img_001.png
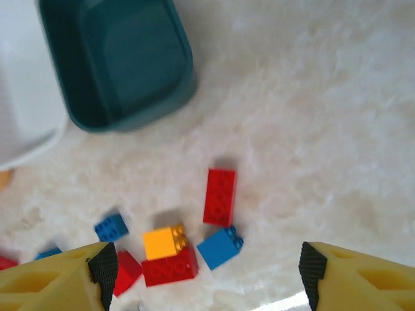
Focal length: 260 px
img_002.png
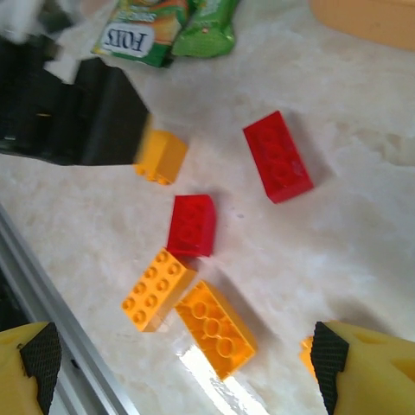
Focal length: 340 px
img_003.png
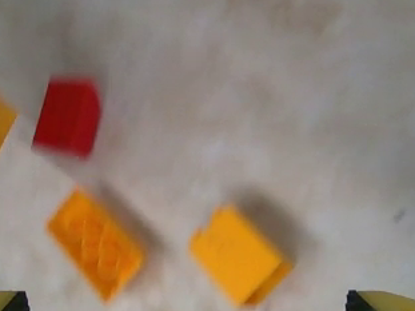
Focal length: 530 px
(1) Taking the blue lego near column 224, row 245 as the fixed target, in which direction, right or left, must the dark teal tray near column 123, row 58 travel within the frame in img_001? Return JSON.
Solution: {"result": "right"}
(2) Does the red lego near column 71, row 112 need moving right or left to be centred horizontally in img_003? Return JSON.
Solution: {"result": "right"}
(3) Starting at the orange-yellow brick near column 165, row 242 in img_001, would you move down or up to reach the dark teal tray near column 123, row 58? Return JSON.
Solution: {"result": "up"}
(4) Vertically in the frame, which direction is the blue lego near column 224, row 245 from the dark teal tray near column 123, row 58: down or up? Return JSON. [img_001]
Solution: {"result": "down"}
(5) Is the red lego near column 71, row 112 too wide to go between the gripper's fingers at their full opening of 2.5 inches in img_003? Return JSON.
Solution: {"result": false}
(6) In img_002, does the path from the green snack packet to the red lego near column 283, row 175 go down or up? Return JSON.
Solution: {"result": "down"}
